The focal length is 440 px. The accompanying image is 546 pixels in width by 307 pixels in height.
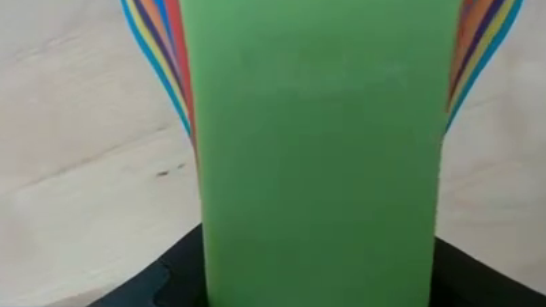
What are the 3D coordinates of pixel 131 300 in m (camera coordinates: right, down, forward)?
(-0.020, 0.020, 0.060)

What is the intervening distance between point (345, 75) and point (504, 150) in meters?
0.117

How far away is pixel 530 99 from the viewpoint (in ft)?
0.495

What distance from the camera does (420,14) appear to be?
59 millimetres

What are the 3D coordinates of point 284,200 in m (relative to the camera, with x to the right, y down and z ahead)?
(0.002, 0.007, 0.065)

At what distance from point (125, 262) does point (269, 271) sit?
0.376ft

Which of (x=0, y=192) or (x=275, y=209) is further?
(x=0, y=192)

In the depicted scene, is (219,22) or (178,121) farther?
(178,121)

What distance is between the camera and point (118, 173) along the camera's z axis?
0.160 meters

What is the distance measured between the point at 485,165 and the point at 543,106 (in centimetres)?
2.7

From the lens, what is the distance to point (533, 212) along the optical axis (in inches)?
6.19

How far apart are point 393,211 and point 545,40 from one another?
0.120 metres

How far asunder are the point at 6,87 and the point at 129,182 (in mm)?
57

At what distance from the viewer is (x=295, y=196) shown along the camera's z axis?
65 mm

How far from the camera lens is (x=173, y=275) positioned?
0.226ft

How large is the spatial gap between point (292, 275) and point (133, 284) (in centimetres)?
2.4

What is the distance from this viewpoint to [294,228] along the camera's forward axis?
0.217ft

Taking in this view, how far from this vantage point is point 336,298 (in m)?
0.069

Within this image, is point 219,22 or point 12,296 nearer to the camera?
point 219,22

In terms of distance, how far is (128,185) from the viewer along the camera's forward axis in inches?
6.32

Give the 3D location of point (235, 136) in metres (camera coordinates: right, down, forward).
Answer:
(-0.005, -0.002, 0.063)
